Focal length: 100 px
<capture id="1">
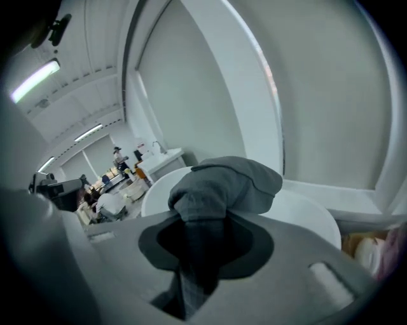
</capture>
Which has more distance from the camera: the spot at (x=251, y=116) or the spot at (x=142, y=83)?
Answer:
spot at (x=142, y=83)
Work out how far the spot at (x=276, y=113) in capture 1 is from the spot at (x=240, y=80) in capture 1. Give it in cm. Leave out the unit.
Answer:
26.1
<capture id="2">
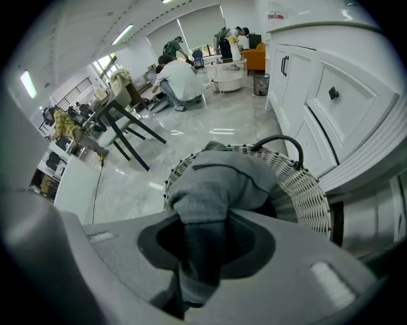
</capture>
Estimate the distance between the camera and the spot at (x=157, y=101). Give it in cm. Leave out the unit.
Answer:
189.9
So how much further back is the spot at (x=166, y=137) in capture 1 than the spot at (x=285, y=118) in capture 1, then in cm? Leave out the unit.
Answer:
125.8
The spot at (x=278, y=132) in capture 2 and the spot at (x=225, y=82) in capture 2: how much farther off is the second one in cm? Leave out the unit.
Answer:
41.3
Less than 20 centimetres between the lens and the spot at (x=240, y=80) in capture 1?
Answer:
no
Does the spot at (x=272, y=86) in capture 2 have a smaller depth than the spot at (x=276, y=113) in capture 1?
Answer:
no
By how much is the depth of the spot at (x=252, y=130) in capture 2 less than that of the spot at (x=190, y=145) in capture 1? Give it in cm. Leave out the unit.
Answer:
48.0
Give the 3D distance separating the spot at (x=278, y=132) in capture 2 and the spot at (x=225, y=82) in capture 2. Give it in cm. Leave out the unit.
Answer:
101.9
